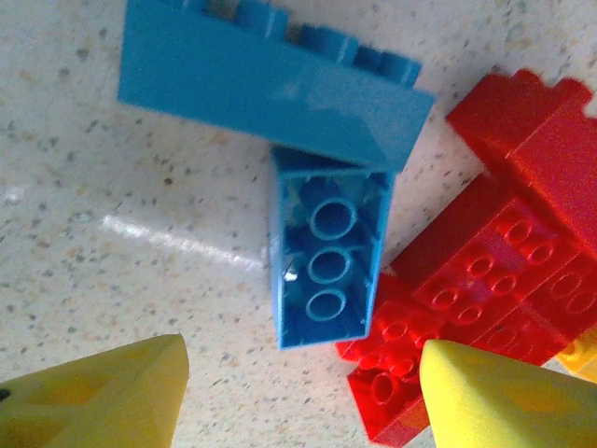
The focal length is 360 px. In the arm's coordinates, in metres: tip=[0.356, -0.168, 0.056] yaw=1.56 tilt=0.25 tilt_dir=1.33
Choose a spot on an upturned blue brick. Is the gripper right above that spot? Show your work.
Upturned blue brick: pixel (326, 253)
Where the gripper would land: (283, 288)
Error right in the picture ≈ 0.015 m
Error up in the picture ≈ 0.010 m
Picture right, in the arm's axes = (cos(yaw), sin(yaw)) = (cos(1.56), sin(1.56)) = (0.011, 1.000)
Picture up, in the arm's axes = (-sin(yaw), cos(yaw)) = (-1.000, 0.011)
Move = error right · picture right + error up · picture up = 0.015 · (0.011, 1.000) + 0.010 · (-1.000, 0.011) = (-0.010, 0.015) m
Goal = tip + move = (0.356, -0.168) + (-0.010, 0.015) = (0.346, -0.153) m
Length of the move = √((-0.010)² + 0.015²) = 0.018 m
Lined up (within 0.02 m)? 0.018 < 0.02, so yes
